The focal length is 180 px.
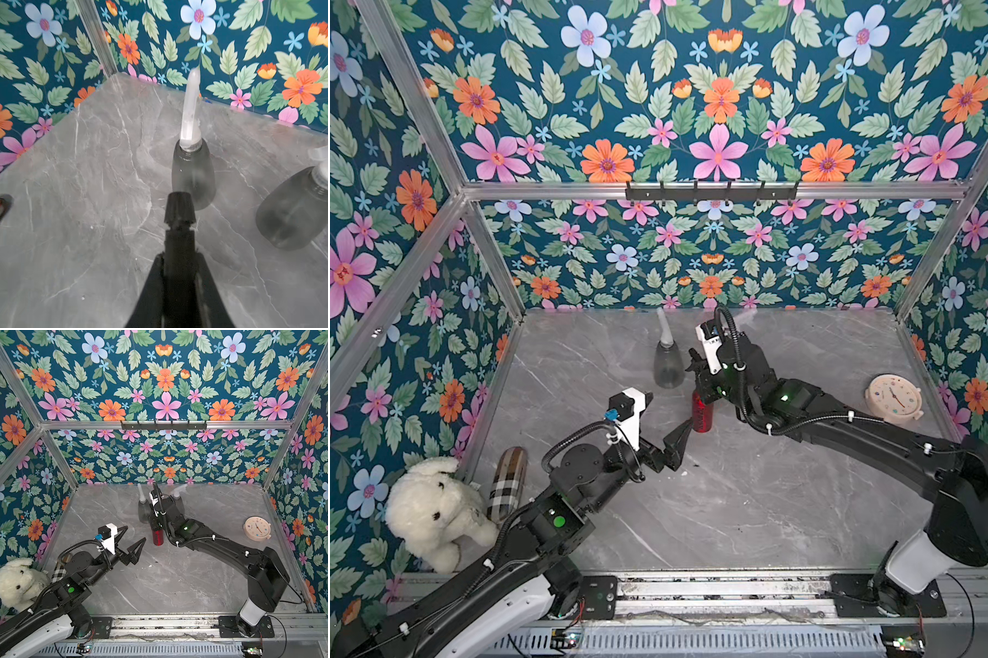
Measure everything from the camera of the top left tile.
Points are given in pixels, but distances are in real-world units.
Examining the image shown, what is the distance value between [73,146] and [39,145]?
9.8 centimetres

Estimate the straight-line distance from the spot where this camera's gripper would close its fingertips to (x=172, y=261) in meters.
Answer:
0.021

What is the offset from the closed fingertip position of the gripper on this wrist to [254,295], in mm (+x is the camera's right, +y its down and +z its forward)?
(130, 135, 175)

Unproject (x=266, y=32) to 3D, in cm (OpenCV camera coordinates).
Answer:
(19.9, -23.9, 34.1)

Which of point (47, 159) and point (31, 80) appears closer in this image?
point (47, 159)

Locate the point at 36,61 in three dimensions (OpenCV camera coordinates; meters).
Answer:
(-0.339, -0.255, 0.503)

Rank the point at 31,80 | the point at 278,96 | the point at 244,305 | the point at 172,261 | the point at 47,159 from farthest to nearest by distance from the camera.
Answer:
the point at 31,80, the point at 47,159, the point at 278,96, the point at 244,305, the point at 172,261

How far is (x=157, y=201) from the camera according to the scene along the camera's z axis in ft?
1.225

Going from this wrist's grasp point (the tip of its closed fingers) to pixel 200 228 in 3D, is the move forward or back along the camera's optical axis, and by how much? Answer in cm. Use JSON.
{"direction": "forward", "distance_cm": 23.7}

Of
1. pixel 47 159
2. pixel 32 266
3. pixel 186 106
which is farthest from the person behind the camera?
pixel 47 159

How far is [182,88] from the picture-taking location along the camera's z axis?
553mm

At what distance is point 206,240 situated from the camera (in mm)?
322

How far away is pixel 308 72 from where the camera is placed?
0.344 m

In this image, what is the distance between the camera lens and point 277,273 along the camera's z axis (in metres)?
0.281

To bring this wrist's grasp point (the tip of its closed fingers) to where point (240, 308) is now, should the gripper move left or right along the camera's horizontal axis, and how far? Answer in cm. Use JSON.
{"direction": "right", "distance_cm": 10.6}

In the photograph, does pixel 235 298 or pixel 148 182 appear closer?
pixel 235 298

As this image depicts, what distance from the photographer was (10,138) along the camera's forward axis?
1.707ft

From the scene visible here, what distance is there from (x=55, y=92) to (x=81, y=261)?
473mm

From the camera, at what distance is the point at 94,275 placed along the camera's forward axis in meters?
0.320

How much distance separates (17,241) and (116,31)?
0.561 metres

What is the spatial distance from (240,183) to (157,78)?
0.404 meters

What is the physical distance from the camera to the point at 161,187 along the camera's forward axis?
1.277 feet

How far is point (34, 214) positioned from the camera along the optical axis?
15.71 inches

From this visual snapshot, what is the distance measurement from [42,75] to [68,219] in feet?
1.289

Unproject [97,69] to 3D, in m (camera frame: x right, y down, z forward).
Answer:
(-0.235, -0.315, 0.660)

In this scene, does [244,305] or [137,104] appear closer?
[244,305]

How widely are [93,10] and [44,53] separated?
0.186 metres
